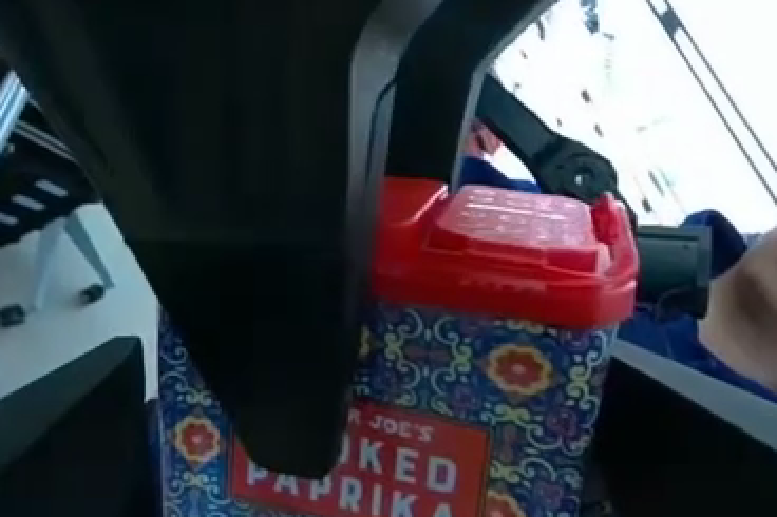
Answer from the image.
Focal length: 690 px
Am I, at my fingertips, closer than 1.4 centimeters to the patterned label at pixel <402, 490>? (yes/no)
no
